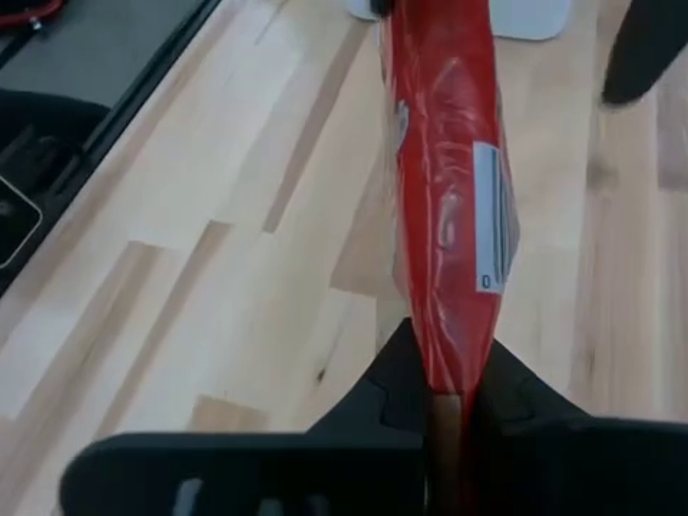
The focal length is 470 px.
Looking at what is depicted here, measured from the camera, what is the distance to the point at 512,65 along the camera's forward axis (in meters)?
0.35

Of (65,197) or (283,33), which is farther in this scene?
(283,33)

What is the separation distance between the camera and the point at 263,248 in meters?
0.28

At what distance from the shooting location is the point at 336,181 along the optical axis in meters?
0.31

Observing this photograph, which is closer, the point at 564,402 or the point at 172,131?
the point at 564,402

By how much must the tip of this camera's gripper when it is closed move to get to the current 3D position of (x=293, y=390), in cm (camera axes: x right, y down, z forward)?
(-4.5, 4.8, 13.0)

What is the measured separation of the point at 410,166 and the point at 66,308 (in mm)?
260

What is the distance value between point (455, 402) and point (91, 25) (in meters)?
2.39

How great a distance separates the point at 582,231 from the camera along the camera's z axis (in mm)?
264

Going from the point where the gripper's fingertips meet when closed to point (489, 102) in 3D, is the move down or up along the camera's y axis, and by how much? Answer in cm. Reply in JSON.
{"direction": "up", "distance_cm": 5.0}

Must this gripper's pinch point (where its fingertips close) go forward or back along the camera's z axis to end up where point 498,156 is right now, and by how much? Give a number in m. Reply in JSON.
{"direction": "back", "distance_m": 0.020}

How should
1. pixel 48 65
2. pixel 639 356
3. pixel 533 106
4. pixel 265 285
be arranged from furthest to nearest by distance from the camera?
pixel 48 65
pixel 533 106
pixel 265 285
pixel 639 356

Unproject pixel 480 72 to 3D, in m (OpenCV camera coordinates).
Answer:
(0.028, -0.037, 0.091)

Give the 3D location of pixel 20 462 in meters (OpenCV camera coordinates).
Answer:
(-0.157, 0.100, 0.237)

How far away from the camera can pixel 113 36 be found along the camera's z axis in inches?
75.60

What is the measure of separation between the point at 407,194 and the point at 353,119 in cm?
25.8

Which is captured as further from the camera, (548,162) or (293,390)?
(548,162)

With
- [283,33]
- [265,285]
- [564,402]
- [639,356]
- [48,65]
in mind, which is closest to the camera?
[564,402]

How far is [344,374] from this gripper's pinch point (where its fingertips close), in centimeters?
13.7

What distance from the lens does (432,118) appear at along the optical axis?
0.09 m

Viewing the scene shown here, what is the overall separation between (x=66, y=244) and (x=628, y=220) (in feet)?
1.14

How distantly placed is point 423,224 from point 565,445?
0.05m

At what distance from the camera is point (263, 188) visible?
1.016 ft

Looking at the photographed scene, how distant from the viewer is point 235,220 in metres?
0.30

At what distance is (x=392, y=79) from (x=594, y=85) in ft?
0.97

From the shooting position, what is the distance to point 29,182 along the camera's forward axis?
0.30 m

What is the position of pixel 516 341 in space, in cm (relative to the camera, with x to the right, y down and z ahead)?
(9.0, 4.4, 23.6)
